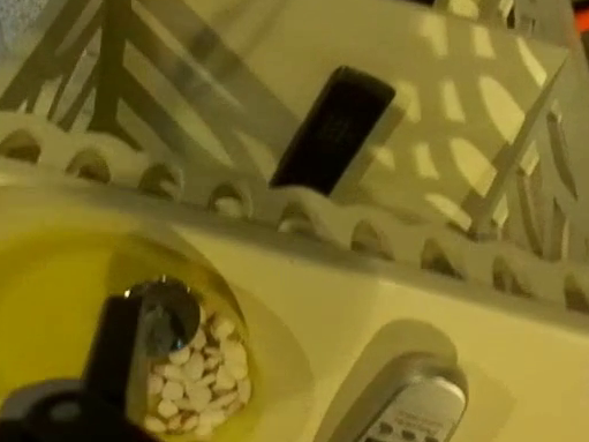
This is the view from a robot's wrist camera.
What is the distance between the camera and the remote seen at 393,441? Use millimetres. 444 mm
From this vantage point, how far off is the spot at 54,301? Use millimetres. 432 mm
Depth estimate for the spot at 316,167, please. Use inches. 30.1 in
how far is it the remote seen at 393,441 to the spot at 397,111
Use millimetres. 367 mm
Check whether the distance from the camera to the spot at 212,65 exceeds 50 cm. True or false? True
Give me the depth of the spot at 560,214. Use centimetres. 62.0 cm
